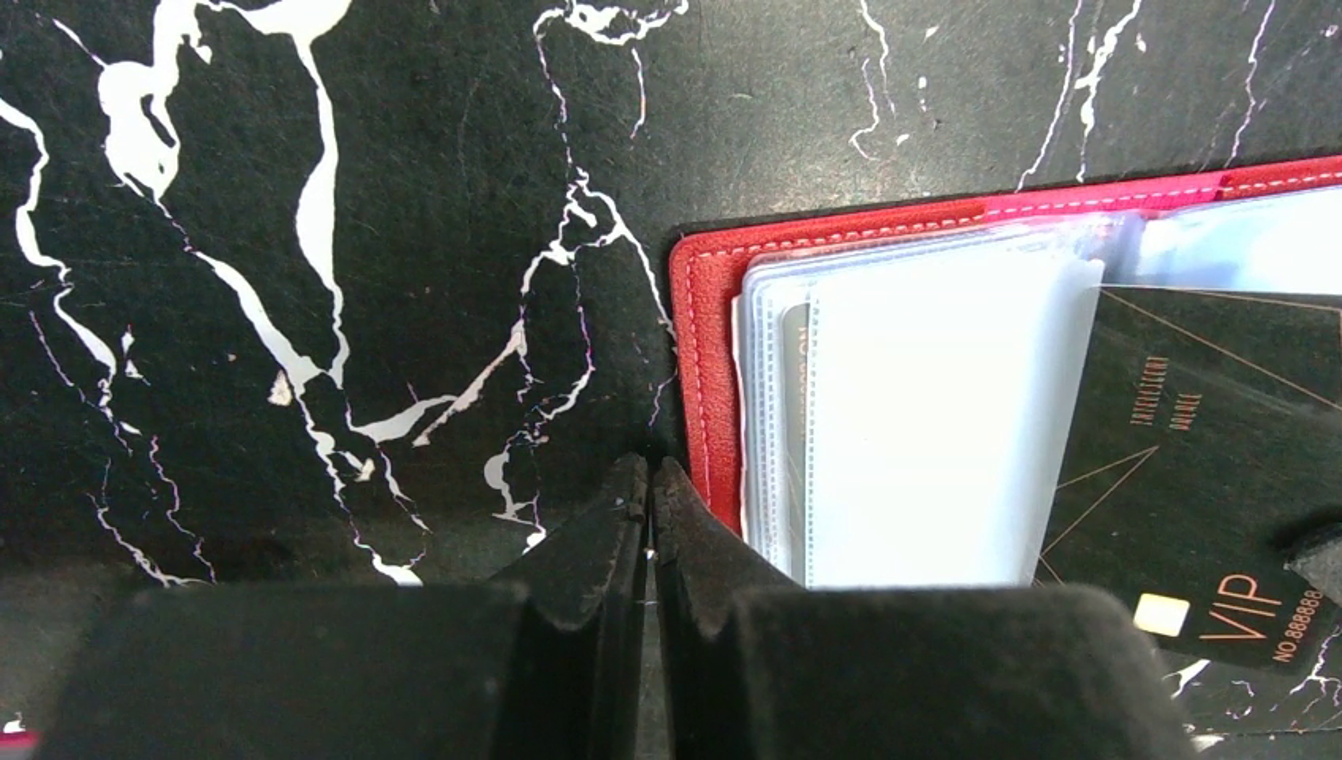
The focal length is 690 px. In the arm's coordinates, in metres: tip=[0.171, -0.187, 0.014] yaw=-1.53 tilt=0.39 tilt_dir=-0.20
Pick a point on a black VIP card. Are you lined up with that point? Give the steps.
Black VIP card: pixel (1200, 482)
Where the gripper would land: (647, 466)
Offset right in the image ≈ 0.102 m
Offset up in the image ≈ 0.010 m (measured in the arm's xy plane; from this camera angle, the point appears below the landing spot)
Image right, in the arm's axes = (cos(yaw), sin(yaw)) = (cos(-1.53), sin(-1.53)) = (0.041, -0.999)
Image up, in the arm's axes = (-sin(yaw), cos(yaw)) = (0.999, 0.041)
Move = offset right · image right + offset up · image up = 0.102 · (0.041, -0.999) + 0.010 · (0.999, 0.041) = (0.014, -0.101) m
New position = tip + move = (0.171, -0.187) + (0.014, -0.101) = (0.185, -0.288) m
Distance to move = √(0.014² + (-0.101)²) = 0.102 m
Lined up (within 0.02 m)? 0.102 ≥ 0.02, so no
